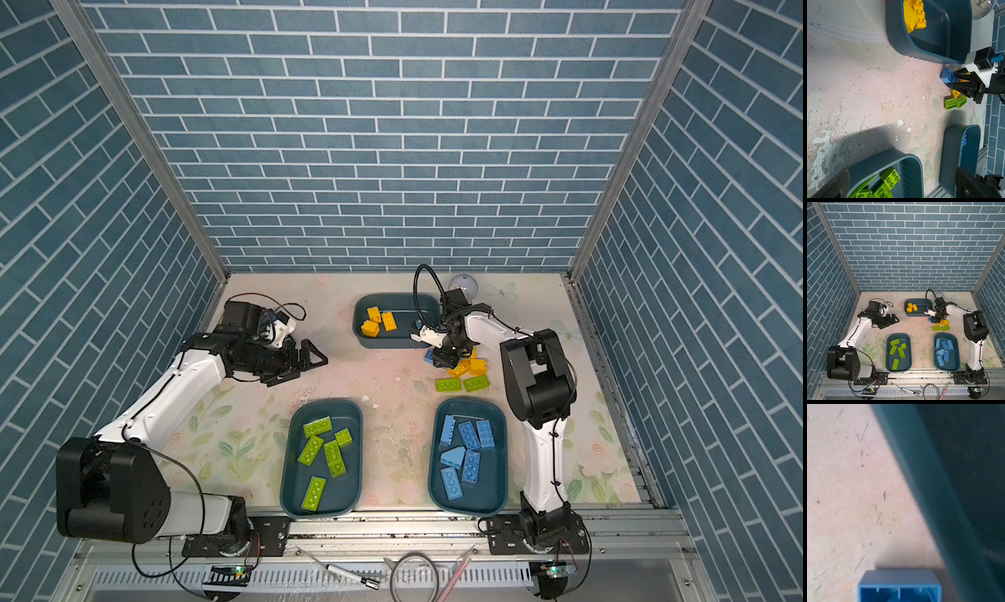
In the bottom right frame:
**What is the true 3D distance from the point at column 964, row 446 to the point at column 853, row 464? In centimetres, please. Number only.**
5.1

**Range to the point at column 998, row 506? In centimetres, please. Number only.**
9.5

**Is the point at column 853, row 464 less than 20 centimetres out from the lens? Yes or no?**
yes

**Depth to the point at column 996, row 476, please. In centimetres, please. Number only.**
9.6

